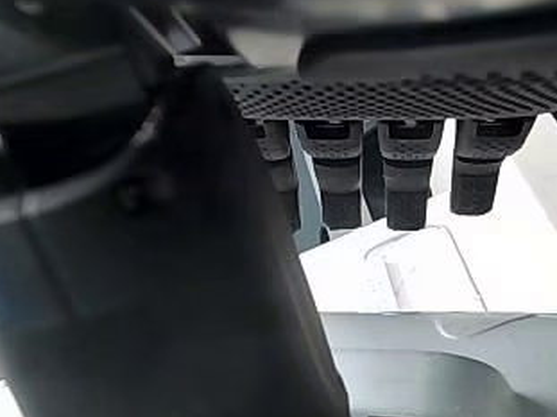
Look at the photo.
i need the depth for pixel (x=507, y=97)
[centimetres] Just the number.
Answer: 7.6
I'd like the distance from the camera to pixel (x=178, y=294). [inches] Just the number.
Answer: 2.1
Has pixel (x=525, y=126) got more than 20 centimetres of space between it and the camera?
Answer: nope
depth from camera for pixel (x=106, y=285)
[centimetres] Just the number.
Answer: 5.2
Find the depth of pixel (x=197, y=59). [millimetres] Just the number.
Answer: 58
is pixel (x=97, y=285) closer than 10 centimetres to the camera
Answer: yep
